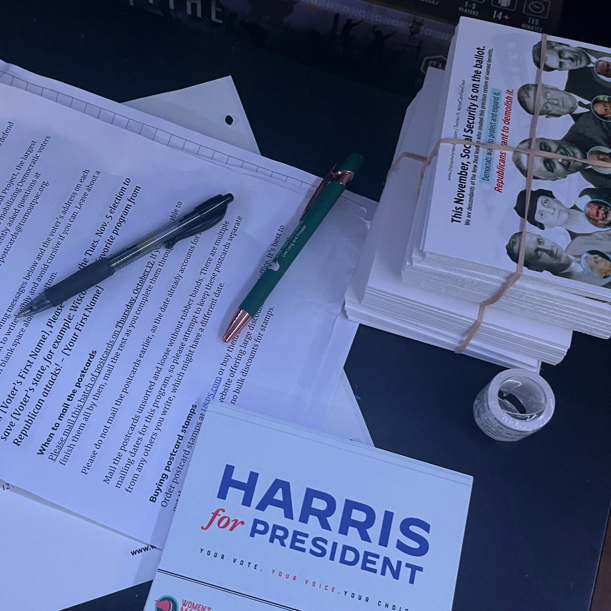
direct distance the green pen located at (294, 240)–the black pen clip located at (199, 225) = 2.2 in
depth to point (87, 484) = 17.4 in
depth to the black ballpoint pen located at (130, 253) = 18.7 in
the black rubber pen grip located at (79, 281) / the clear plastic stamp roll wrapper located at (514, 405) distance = 10.0 in
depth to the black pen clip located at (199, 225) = 19.1 in
